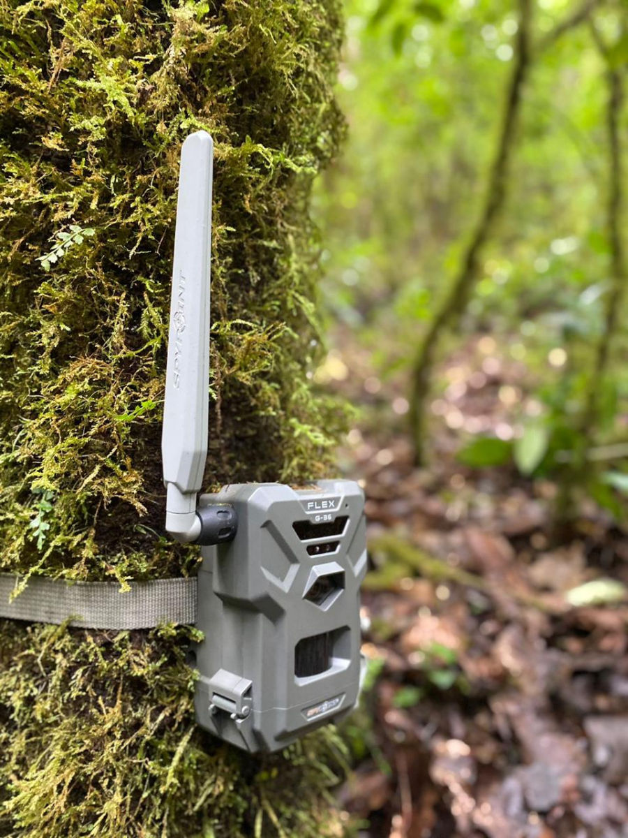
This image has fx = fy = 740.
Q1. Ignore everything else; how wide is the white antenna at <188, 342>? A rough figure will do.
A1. 19 millimeters

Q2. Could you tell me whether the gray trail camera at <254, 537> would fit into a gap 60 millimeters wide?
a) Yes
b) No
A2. b)

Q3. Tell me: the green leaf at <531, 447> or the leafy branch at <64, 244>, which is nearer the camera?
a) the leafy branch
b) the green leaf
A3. a)

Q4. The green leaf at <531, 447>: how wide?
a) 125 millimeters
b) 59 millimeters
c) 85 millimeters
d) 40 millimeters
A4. b)

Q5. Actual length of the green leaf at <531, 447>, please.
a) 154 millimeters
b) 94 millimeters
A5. b)

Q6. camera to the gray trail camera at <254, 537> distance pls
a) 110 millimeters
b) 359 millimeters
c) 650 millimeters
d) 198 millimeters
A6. b)

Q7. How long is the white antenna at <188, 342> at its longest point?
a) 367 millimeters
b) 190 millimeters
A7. b)

